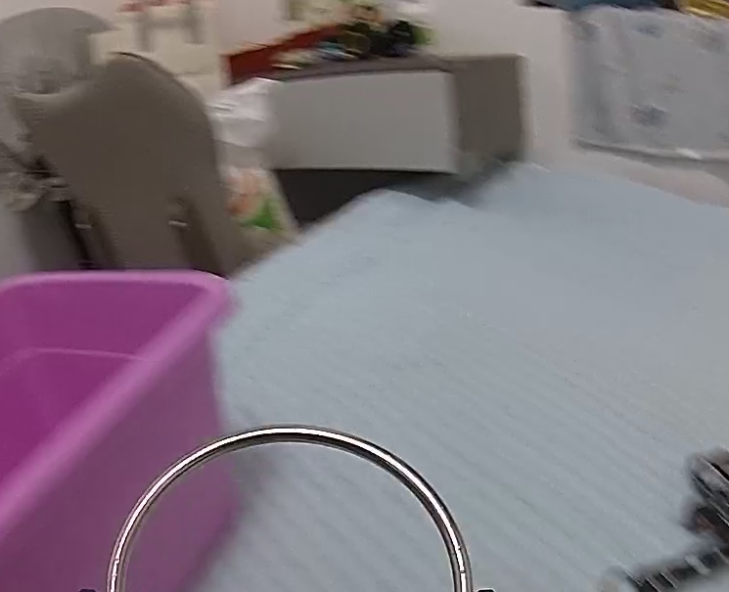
<question>Along the viewing direction, how far away is the light blue bed seen at <625, 343>?
A. 42 inches B. 24 inches</question>
<answer>B</answer>
<question>How far back from the lens is the dark watch seen at <718, 500>?
A. 30 inches B. 124 inches C. 15 inches D. 61 inches</question>
<answer>C</answer>
<question>Need to know the nearer one: pixel <274, 511> or pixel <365, 48>.
A. pixel <365, 48> B. pixel <274, 511></question>
<answer>B</answer>
<question>Of pixel <533, 330> and pixel <452, 431>, is the latter farther from the camera?
A. No B. Yes</question>
<answer>A</answer>
